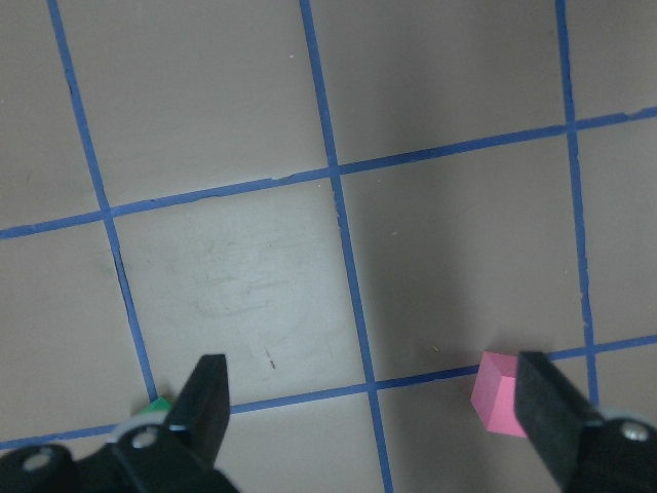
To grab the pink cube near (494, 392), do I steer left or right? right
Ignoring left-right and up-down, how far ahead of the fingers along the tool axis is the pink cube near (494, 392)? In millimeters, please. approx. 278 millimeters
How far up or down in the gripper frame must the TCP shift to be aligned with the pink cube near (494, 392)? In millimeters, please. 163 millimeters down
